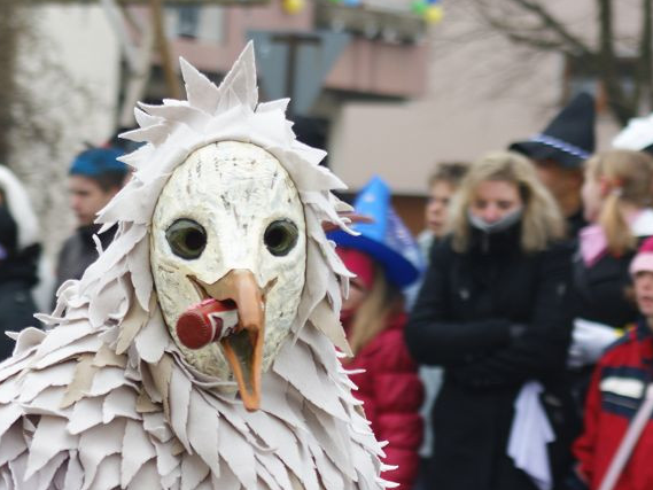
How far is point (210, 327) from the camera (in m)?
4.770
